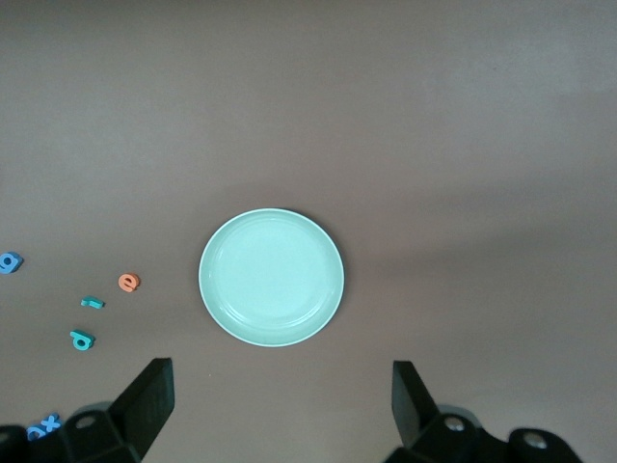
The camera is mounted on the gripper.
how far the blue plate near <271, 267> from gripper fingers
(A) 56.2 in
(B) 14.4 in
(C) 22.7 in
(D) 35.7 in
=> (B) 14.4 in
